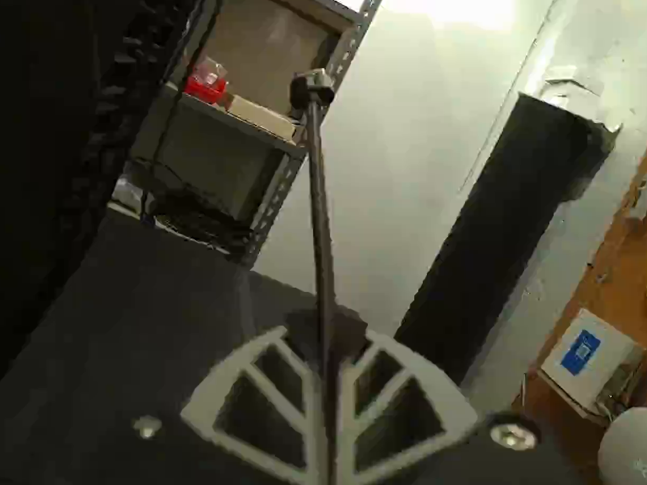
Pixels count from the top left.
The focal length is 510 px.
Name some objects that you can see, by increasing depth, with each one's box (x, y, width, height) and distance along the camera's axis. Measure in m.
small white box: [541, 309, 103, 112]; 1.172 m
red plastic object: [185, 58, 42, 46]; 1.322 m
small white box: [227, 96, 70, 45]; 1.342 m

